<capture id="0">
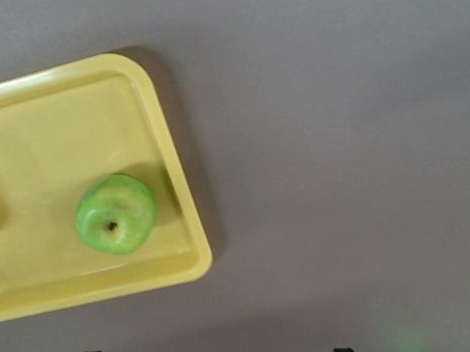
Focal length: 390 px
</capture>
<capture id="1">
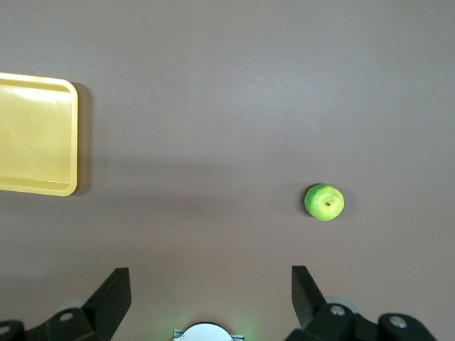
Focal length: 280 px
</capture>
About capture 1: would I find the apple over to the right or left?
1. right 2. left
1
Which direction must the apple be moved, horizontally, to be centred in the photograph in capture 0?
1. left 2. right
2
